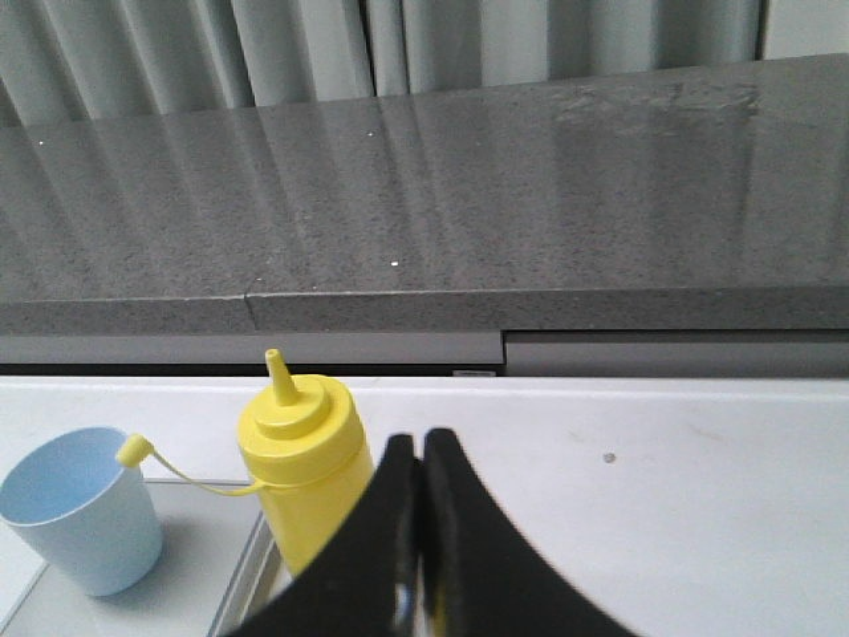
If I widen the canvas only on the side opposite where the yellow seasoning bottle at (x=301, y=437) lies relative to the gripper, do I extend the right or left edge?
Right
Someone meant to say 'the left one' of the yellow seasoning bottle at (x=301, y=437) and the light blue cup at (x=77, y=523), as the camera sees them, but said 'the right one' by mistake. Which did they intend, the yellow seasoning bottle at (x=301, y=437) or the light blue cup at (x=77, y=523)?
The light blue cup
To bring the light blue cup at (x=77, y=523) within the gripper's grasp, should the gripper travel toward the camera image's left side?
Yes
